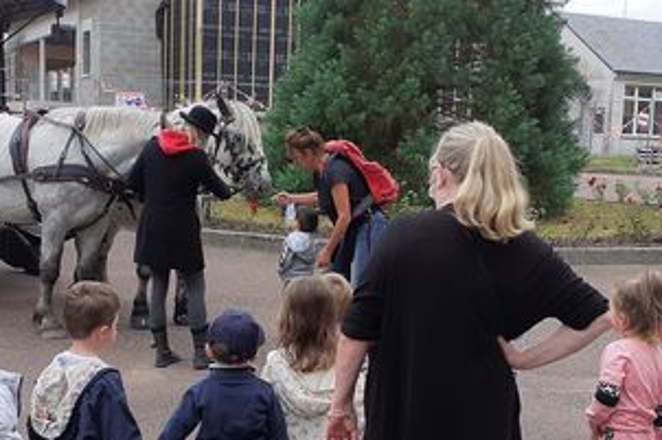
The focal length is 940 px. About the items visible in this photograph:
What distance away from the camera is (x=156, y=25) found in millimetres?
27536

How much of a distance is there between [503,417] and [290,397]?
3.14ft

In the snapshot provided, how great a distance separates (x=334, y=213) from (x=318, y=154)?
1.60 ft

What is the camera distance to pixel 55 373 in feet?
10.5

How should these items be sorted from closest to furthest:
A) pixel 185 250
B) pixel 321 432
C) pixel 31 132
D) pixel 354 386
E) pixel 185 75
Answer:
1. pixel 354 386
2. pixel 321 432
3. pixel 185 250
4. pixel 31 132
5. pixel 185 75

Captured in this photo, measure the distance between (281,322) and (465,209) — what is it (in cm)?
111

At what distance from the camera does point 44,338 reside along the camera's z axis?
7.45 meters

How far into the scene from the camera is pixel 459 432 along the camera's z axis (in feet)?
9.05

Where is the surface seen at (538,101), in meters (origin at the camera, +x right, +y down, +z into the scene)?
(2.87, -1.64, 13.35)

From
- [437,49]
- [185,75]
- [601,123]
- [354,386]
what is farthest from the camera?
[601,123]

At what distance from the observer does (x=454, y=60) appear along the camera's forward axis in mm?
13135

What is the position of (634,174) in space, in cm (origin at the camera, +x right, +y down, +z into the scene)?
(1037, -155, 3301)

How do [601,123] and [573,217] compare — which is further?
[601,123]

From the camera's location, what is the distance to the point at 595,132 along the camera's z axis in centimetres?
4595

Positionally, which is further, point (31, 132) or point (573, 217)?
point (573, 217)

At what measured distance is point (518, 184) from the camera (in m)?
2.81

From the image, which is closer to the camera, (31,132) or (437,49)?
(31,132)

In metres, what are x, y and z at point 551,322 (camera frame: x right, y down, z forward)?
(1.99, 0.94, 8.61)

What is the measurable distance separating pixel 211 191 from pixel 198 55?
62.2ft

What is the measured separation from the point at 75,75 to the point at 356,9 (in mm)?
16084

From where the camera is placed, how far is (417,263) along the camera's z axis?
2.72 m

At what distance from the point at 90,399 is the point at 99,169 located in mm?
4534

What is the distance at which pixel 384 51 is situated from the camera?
1264 centimetres
